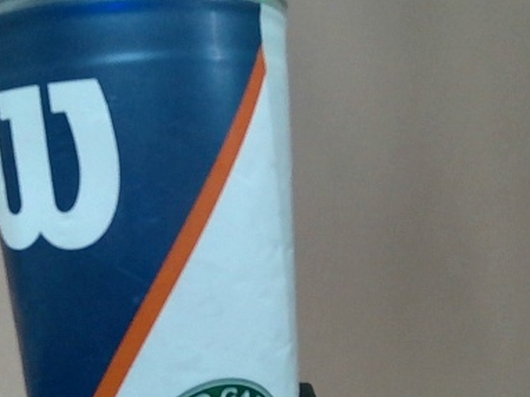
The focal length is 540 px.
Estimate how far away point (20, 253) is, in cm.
9.7
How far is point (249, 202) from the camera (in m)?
0.096
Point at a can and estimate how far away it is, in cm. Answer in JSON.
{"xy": [130, 79], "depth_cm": 8.6}
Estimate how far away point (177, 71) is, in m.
0.087
